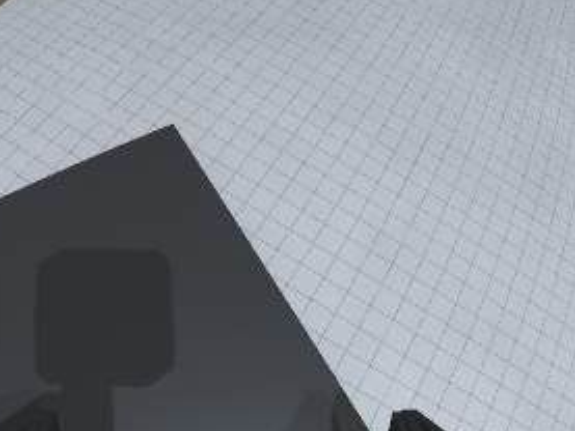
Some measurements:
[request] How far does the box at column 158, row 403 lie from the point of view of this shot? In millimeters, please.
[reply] 151 millimetres
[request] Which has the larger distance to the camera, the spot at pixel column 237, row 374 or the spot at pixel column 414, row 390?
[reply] the spot at pixel column 414, row 390
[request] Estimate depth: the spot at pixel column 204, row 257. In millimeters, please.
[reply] 176 millimetres
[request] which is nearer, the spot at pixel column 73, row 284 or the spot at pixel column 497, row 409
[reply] the spot at pixel column 73, row 284
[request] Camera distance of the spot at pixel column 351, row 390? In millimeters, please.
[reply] 186 millimetres
